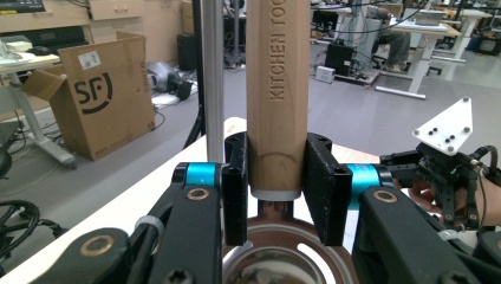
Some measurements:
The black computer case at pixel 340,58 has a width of 30 cm.
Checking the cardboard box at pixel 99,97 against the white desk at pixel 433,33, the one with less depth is the cardboard box.
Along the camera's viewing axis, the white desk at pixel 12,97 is 146 cm out.
